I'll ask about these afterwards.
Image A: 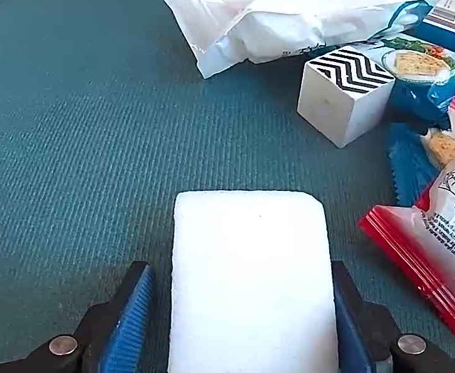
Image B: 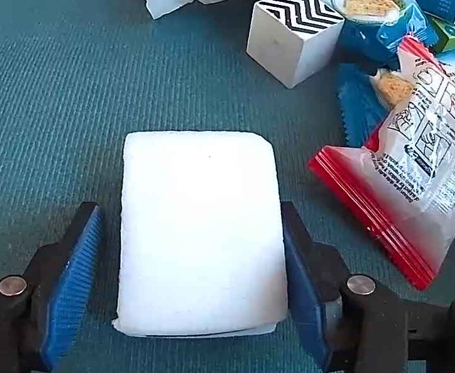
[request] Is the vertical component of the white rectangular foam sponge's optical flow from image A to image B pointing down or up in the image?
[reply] up
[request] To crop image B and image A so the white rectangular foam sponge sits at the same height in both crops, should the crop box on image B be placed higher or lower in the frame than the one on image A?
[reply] higher
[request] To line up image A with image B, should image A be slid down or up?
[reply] up
